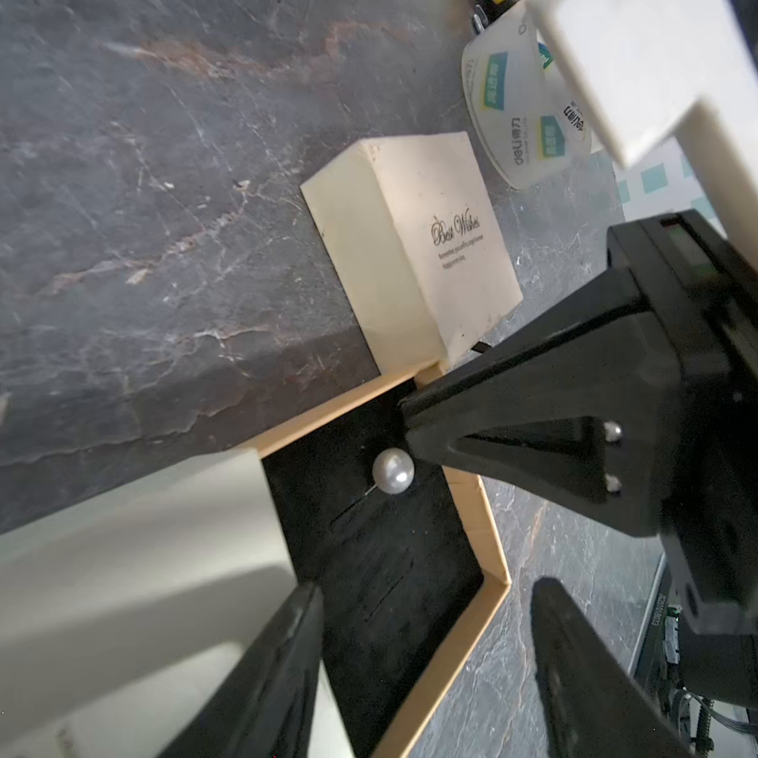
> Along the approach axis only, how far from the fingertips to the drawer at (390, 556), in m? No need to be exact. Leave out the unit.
0.03
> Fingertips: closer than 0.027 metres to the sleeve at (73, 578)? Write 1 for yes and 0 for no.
0
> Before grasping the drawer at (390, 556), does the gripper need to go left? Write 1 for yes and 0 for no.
1
